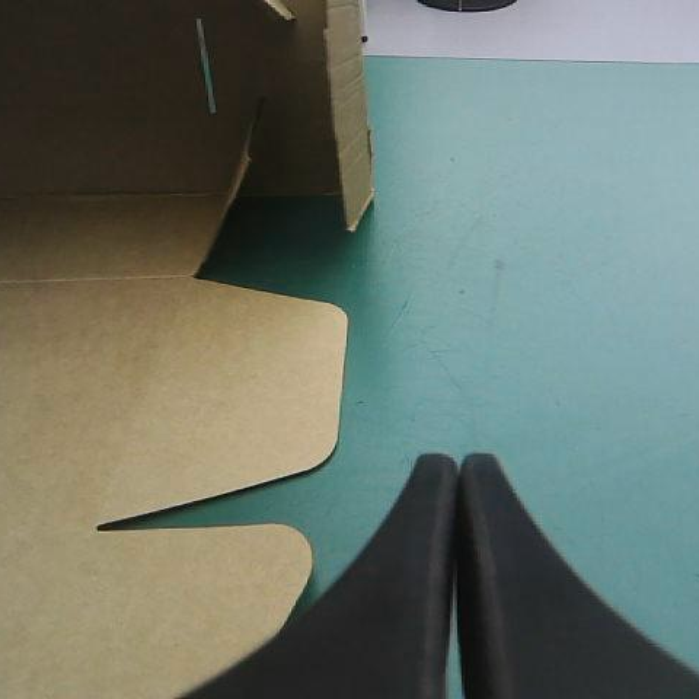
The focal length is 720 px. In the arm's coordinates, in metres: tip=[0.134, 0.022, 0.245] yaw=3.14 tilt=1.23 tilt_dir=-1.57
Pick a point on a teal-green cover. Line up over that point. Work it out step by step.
Teal-green cover: at (638, 291)
Where the gripper would land: below the image
Offset right in the image ~ 0.116 m
Offset up in the image ~ 0.275 m
Image right, in the arm's axes = (cos(yaw), sin(yaw)) = (cos(3.14), sin(3.14)) = (-1.000, 0.002)
Image up, in the arm's axes = (-sin(yaw), cos(yaw)) = (-0.002, -1.000)
Move = offset right * image right + offset up * image up = 0.116 * (-1.000, 0.002) + 0.275 * (-0.002, -1.000) = (-0.117, -0.275) m
Target = tip + move = (0.134, 0.022) + (-0.117, -0.275) = (0.017, -0.253) m
Distance to move = sqrt((-0.117)**2 + (-0.275)**2) = 0.299 m
Already lined up (within 0.02 m)? 0.299 >= 0.02, so no
